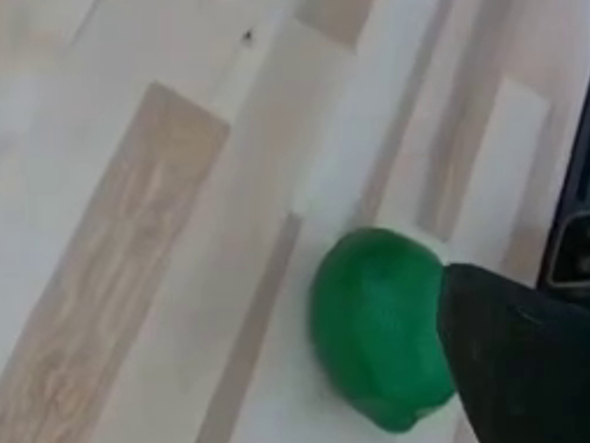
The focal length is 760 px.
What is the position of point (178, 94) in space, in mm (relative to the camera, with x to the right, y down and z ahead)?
(-58, -63, 367)

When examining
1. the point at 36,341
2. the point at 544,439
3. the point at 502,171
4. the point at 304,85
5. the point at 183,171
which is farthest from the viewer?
the point at 502,171

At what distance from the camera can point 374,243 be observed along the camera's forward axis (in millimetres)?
356

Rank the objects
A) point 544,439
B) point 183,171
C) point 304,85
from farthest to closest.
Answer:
point 304,85 > point 183,171 > point 544,439

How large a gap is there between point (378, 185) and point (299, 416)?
124 millimetres

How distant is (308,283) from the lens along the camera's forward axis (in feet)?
1.24

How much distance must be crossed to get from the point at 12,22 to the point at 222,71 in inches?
4.22

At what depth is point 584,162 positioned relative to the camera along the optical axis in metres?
0.47

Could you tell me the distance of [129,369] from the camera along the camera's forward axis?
332 millimetres

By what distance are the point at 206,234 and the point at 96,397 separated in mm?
91

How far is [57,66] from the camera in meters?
0.34

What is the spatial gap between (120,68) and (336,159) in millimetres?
121

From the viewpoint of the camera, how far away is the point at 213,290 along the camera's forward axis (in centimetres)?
35.6

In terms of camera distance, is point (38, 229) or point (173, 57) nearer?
point (38, 229)

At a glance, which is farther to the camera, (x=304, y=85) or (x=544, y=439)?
(x=304, y=85)

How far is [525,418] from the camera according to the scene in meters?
0.09

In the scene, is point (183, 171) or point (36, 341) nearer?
point (36, 341)

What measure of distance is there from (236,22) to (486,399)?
0.32 meters

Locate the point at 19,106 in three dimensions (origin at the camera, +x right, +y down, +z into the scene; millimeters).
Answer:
(-127, -53, 331)

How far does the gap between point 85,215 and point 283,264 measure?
99 mm

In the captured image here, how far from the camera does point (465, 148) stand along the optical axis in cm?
43.6

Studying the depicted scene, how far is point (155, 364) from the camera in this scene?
33.7cm

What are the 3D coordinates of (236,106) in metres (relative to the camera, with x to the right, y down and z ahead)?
(-0.030, -0.058, 0.380)
